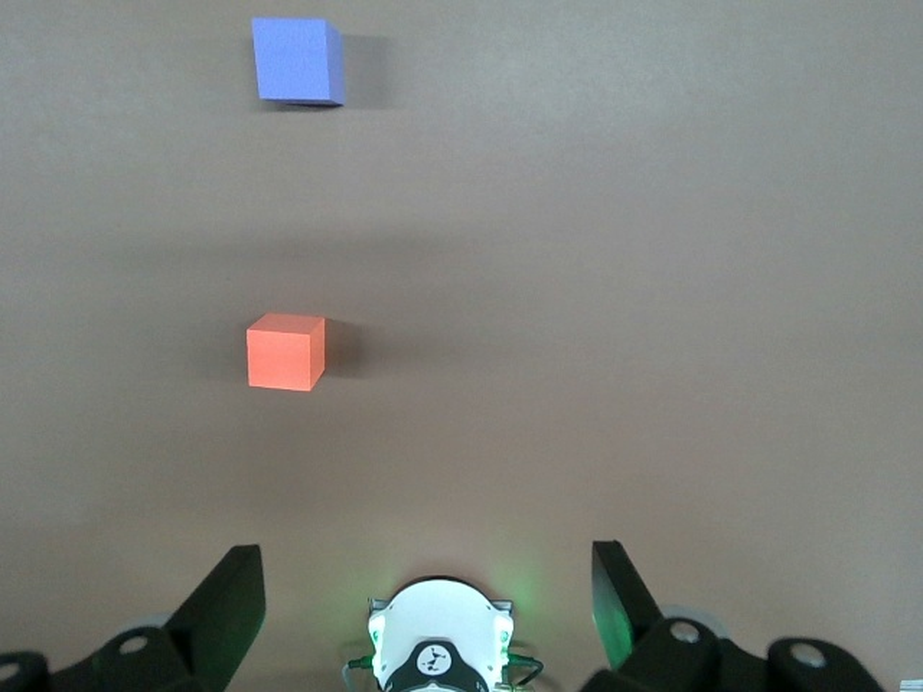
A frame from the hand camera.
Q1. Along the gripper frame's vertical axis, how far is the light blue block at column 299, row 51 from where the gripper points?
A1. Up 0.267 meters.

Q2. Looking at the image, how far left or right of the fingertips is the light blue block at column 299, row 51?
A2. Left 0.122 meters.

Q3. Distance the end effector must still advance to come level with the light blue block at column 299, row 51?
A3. 0.323 meters.

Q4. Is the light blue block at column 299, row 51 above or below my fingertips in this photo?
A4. Above.

